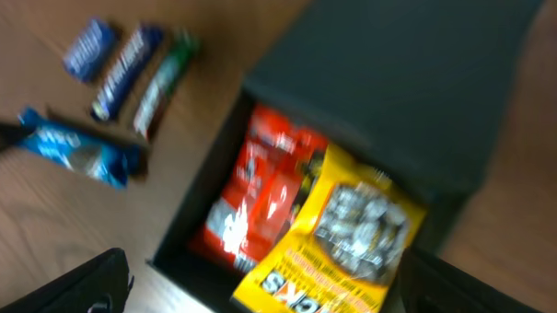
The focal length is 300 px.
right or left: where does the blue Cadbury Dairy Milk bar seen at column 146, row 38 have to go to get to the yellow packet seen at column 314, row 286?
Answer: right
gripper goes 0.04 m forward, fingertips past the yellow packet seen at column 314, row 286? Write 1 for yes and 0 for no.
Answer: 0
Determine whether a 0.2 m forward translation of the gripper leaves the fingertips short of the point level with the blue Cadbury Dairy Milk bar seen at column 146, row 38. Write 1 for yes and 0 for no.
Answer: 1
